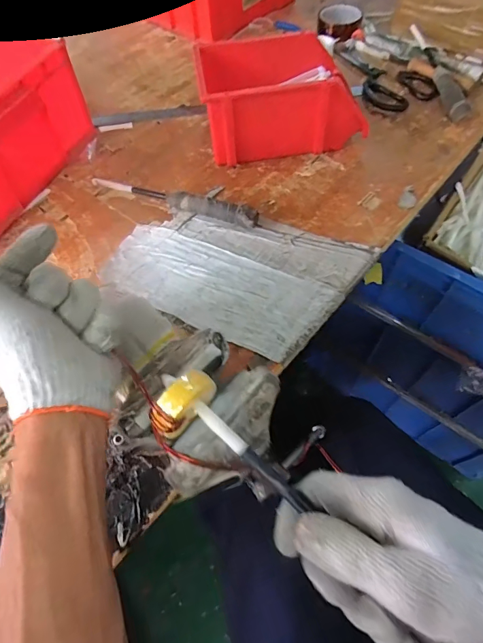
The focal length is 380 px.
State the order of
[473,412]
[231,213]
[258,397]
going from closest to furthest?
[258,397]
[231,213]
[473,412]

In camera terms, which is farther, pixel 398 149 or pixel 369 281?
pixel 369 281

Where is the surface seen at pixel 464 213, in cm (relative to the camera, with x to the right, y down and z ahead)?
(39.9, -19.2, 68.0)

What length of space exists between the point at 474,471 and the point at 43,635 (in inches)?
46.58

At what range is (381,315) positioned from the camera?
30.63 inches

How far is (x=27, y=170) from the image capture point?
555 millimetres

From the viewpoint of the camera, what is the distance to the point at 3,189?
20.92 inches

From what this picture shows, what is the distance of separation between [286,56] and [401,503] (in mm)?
681

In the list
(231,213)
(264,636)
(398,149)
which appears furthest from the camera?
(398,149)

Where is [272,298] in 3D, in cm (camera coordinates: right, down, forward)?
(3.9, -2.8, 47.6)

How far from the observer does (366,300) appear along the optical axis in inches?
30.45

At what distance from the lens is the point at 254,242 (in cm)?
52.3

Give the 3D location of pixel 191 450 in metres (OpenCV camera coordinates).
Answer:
(-0.035, 0.090, 0.268)

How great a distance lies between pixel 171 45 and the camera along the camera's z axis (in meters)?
0.835

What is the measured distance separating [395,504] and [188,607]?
1004mm

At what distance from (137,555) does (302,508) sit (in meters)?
0.947

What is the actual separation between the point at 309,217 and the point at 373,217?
0.090m

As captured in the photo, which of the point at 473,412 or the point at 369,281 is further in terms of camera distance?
the point at 473,412

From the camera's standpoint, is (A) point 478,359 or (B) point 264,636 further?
(A) point 478,359

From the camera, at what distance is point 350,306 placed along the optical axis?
2.710 feet

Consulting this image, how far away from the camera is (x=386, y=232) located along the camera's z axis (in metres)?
0.524

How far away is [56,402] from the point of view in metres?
0.235

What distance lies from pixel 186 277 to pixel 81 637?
373 mm
